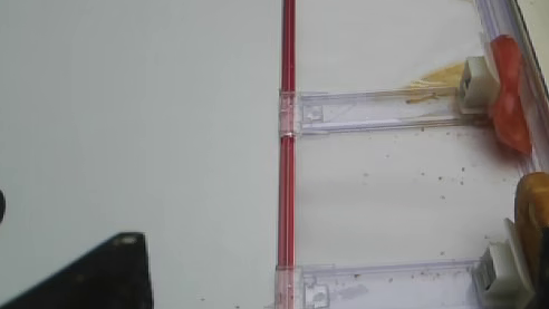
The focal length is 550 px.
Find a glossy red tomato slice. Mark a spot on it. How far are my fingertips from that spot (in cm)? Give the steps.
Where the fingertips would meet: at (345, 267), depth ≈ 12.1 cm
Glossy red tomato slice: at (509, 117), depth ≈ 35.0 cm
Forward = object depth - fingertip depth = 35.0 - 12.1 = 22.9 cm
Right of the fingertips ≈ 10.7 cm
Down from the fingertips ≈ -4.3 cm
Distance = √(forward² + right² + down²) = √(22.9² + 10.7² + (-4.3)²) = 25.6 cm
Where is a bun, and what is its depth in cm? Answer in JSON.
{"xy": [538, 192], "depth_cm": 27.0}
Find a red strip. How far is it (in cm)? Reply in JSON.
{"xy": [286, 225], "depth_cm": 36.0}
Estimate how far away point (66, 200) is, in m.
0.38
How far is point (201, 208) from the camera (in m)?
0.37
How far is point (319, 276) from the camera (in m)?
0.34
